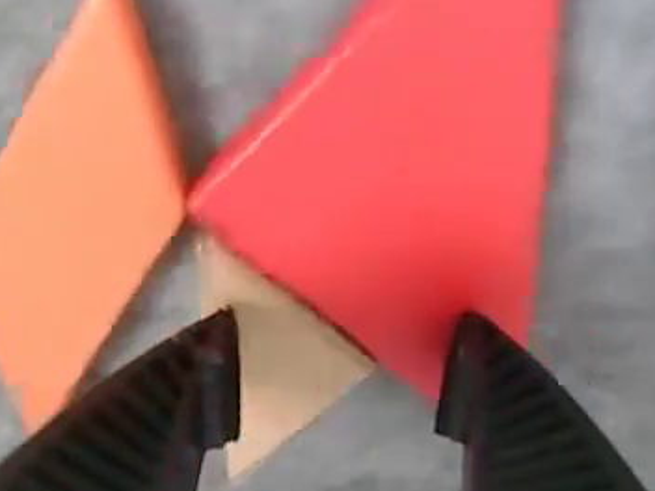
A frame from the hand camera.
Prompt: How far are the red triangle at <412, 144> and the orange parallelogram at <67, 207> from each other in inches? Leave out the unit.
Response: 2

Prompt: How far are the small tan triangle at <278, 374> and the spot at <425, 82> from each other in inches? Leave out the unit.
Response: 2

Prompt: How far are the spot at <618, 8> and the spot at <518, 322> from each other in inches? Leave out the unit.
Response: 2

Prompt: How much distance separates the camera from the small tan triangle at <278, 374> in inches? Leave out the unit.
Response: 5

